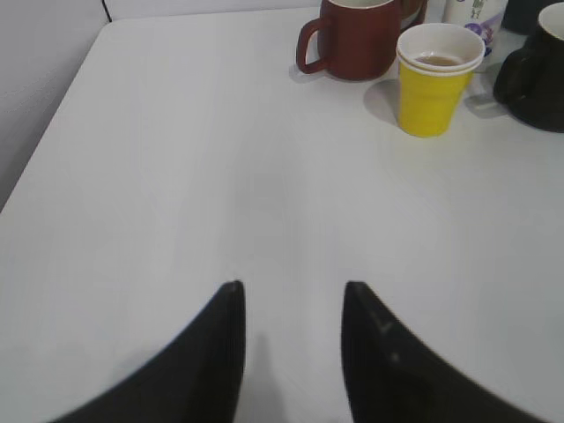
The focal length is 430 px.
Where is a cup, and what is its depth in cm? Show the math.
Position in the image: (439, 55)
Opposite edges: (441, 24), (441, 133)
Span in pixels = 133 - 24 = 109 px
Physical span: about 9.6 cm
Depth = focal length * physical span / span in pixels = 430 * 9.6 / 109 = 37.9 cm
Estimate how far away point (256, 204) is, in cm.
36.8
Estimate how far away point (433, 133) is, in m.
0.41
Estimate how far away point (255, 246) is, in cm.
33.9
